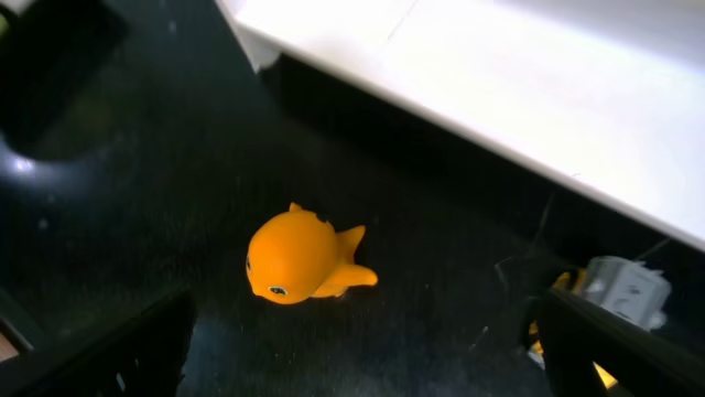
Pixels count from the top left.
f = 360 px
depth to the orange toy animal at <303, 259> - 25.3cm.
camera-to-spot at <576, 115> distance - 28.1cm.
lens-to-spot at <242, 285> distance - 36.0cm.
